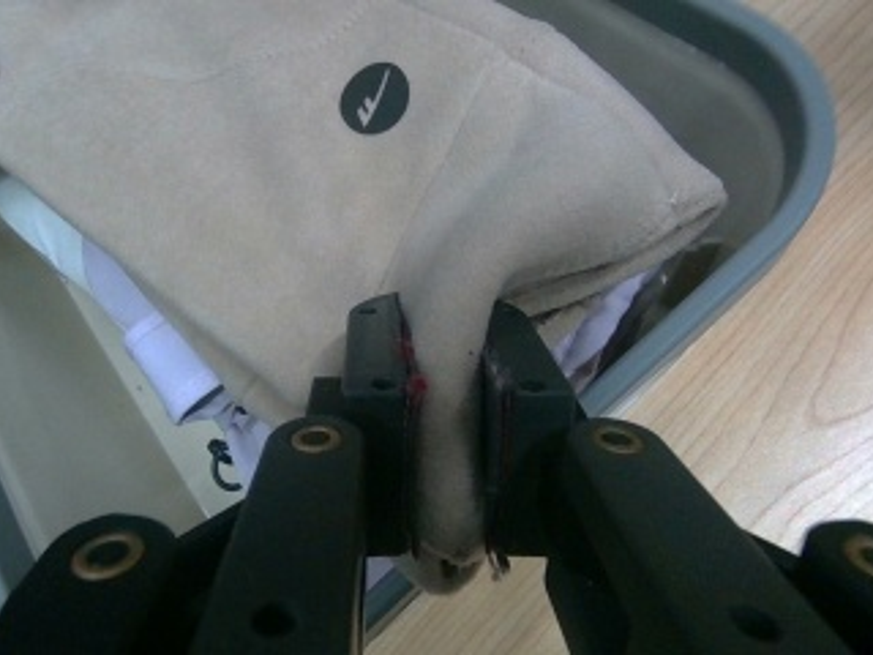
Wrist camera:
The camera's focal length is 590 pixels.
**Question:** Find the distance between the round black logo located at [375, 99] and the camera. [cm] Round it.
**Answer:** That's 12 cm.

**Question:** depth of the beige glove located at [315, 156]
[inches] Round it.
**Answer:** 4 in from the camera.

